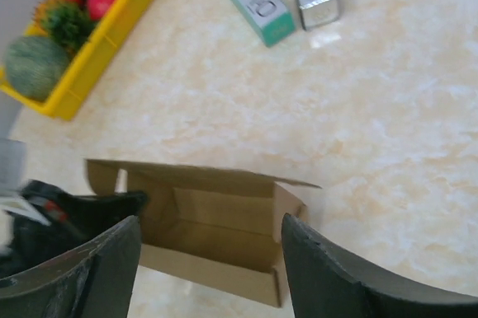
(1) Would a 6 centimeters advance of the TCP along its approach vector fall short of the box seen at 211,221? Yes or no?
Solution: Yes.
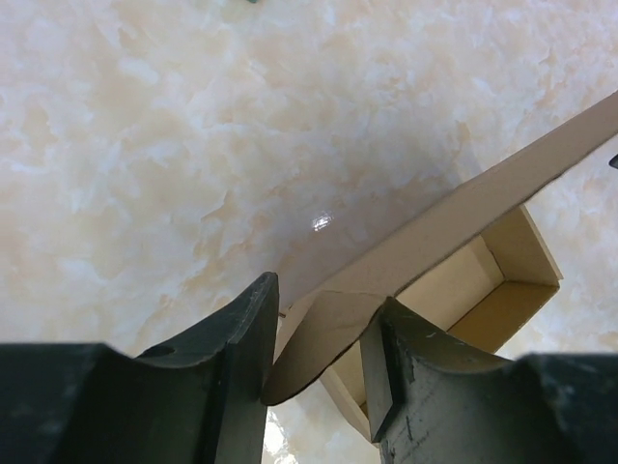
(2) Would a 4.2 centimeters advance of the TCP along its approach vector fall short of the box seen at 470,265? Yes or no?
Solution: Yes.
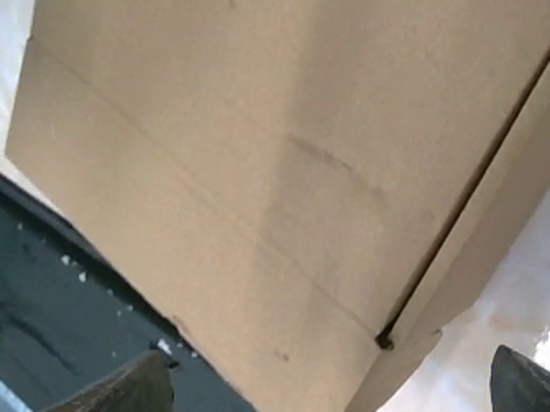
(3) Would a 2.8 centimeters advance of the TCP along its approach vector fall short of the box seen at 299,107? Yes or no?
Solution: Yes.
